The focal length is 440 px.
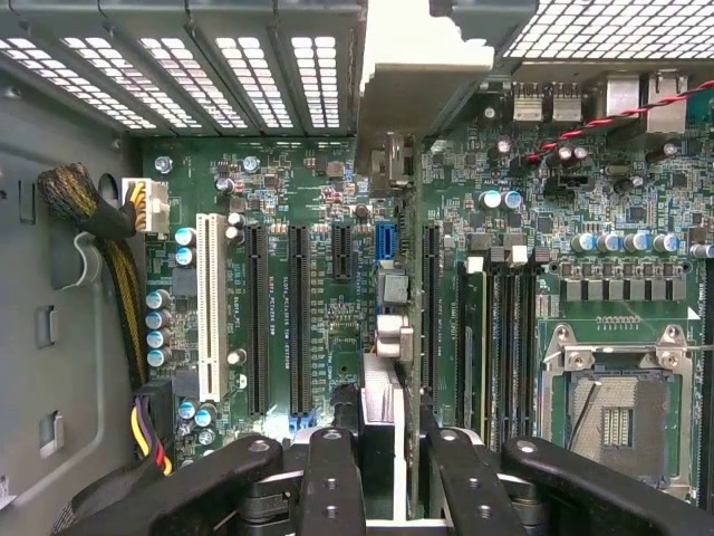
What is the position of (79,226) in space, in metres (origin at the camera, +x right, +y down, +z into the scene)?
(-0.093, -0.016, 0.147)

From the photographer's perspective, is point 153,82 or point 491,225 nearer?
point 153,82

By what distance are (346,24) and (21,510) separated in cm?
17.8

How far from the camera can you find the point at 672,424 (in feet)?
0.711

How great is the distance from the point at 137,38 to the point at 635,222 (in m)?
0.222

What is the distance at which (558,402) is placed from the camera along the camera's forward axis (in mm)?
215

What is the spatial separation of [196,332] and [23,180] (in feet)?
0.315

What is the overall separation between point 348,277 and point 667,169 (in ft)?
0.544

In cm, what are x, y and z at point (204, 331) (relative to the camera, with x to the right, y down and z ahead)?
(-6.8, 2.6, 19.8)

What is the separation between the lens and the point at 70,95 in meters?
0.152

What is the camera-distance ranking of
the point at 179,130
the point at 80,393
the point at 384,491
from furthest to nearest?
the point at 179,130 > the point at 80,393 > the point at 384,491

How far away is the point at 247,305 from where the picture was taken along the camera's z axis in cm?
21.0

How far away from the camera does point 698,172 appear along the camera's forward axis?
0.702ft

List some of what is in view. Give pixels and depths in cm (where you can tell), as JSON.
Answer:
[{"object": "empty processor socket", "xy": [619, 420], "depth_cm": 21.6}, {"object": "motherboard", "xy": [335, 190], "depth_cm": 21.1}, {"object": "gpu", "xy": [415, 289]}]

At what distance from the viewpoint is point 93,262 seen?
16.7cm

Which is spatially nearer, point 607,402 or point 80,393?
point 80,393

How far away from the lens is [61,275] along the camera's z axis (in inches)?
6.34

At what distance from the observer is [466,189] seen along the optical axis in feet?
0.695
